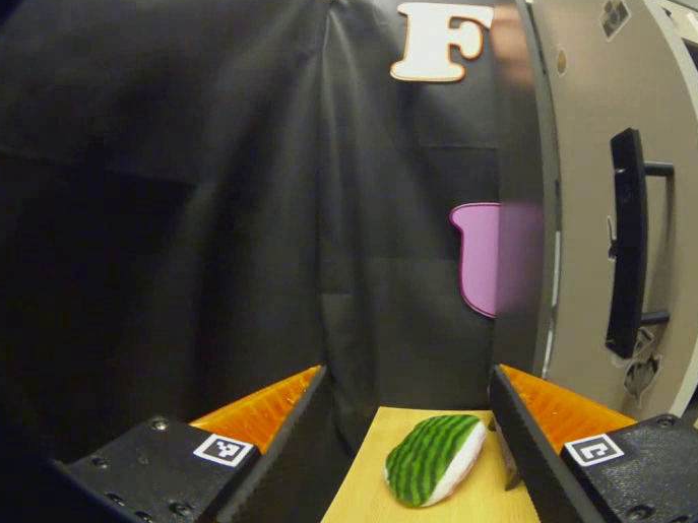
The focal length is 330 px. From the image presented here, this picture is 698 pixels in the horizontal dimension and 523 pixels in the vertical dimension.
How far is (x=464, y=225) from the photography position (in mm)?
674

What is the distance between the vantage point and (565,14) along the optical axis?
188 mm

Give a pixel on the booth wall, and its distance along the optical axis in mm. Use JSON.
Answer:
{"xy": [169, 192], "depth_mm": 343}

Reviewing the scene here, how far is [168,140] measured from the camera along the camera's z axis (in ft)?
1.055

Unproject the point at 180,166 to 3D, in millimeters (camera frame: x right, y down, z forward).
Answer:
(-217, -124, 350)

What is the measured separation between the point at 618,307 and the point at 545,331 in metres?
0.216

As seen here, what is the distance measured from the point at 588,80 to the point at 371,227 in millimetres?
572

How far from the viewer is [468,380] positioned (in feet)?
2.413

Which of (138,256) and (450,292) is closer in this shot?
(138,256)

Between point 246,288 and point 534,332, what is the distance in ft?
1.364

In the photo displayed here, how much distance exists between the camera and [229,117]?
415 millimetres

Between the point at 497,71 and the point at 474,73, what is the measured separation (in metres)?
0.092

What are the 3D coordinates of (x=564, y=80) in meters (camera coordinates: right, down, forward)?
(0.229, -0.225, 0.244)

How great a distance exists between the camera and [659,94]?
99 mm

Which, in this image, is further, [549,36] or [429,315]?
[429,315]

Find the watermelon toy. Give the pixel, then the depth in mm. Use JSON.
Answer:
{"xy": [433, 458], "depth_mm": 416}

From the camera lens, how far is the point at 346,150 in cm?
69.8

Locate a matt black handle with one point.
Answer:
(628, 243)

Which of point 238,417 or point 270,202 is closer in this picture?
point 238,417

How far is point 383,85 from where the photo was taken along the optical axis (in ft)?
2.176
